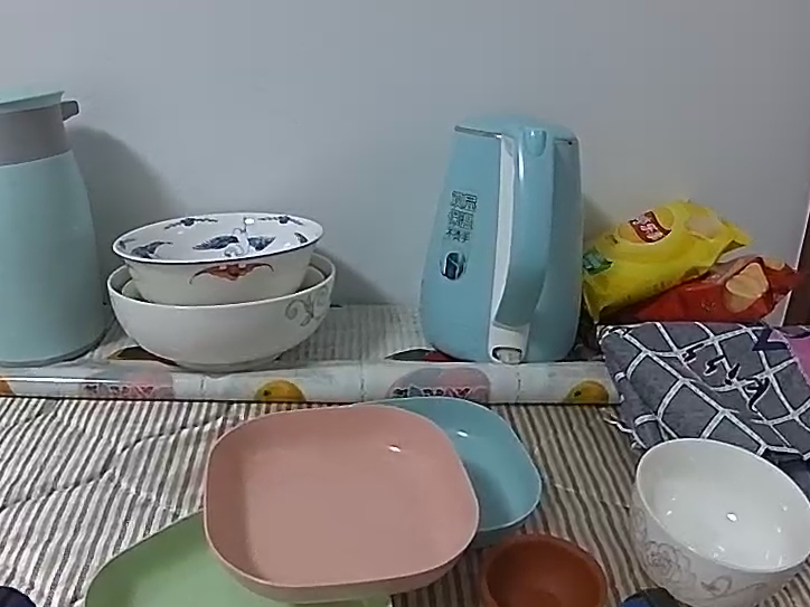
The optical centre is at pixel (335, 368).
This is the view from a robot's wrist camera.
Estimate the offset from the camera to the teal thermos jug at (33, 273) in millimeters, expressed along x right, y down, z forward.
[-257, -108, 551]

